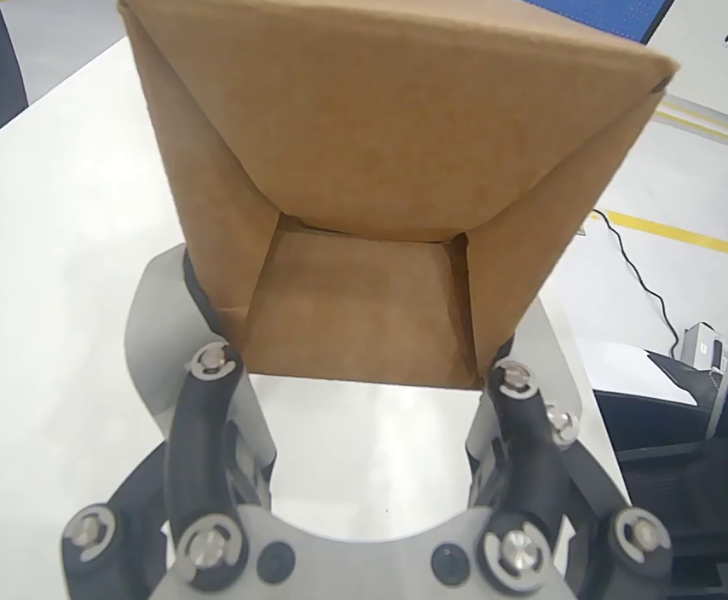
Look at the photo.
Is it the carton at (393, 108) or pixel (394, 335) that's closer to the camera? the carton at (393, 108)
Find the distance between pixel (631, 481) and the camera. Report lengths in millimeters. 662 mm
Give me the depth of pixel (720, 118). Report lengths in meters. 2.981 m
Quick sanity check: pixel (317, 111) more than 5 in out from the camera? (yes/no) no
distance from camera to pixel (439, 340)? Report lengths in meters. 0.108 m
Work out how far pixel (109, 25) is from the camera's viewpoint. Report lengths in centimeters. 185.7 cm
